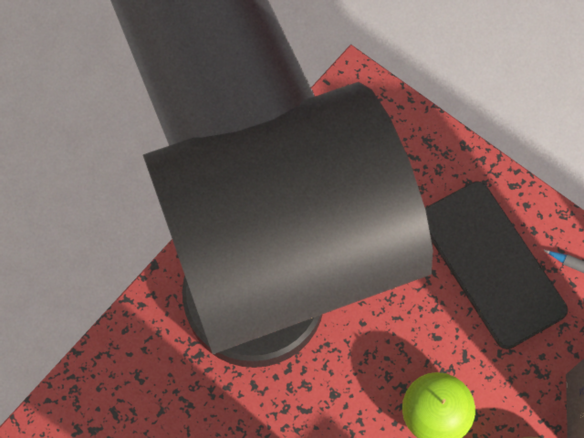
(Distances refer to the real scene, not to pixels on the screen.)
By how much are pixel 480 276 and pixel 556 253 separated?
76 millimetres

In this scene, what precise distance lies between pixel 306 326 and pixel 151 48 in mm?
464

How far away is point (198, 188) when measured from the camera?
0.45 m

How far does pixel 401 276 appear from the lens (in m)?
0.47

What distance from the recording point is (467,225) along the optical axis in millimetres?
989

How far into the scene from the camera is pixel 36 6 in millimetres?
2124

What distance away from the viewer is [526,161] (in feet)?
6.54

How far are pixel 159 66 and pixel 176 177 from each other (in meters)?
0.08

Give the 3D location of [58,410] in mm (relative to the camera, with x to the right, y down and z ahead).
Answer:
(-210, 172, 940)

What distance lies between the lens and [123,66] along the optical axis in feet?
6.81

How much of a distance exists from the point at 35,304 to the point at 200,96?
4.918ft

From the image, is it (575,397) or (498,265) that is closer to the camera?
(575,397)

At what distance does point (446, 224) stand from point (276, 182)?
565 millimetres

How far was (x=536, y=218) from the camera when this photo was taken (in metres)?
1.00

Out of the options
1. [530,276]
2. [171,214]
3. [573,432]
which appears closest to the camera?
[171,214]

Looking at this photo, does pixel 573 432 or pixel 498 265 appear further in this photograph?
pixel 498 265

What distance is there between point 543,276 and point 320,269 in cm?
56.6

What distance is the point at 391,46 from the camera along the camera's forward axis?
208.5 centimetres

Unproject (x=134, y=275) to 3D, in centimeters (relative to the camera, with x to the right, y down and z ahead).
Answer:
(-29.0, 10.3, 192.3)

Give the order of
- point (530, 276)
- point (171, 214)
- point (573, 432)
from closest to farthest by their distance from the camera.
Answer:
point (171, 214)
point (573, 432)
point (530, 276)

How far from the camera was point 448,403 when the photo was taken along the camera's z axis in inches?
34.69

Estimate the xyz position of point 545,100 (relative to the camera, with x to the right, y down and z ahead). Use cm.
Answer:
(49.5, -23.1, 204.0)
